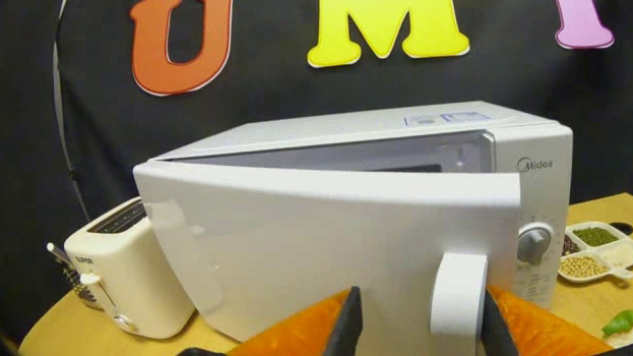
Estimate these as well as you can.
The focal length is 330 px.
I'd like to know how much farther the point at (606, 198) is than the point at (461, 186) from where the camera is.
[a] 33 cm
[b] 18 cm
[a] 33 cm

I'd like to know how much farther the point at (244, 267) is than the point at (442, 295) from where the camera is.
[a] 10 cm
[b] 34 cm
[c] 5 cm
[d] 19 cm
[a] 10 cm

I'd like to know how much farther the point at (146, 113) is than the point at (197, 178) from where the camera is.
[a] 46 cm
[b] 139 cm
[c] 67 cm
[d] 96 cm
[a] 46 cm

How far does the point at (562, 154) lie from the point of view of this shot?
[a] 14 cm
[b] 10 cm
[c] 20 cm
[c] 20 cm

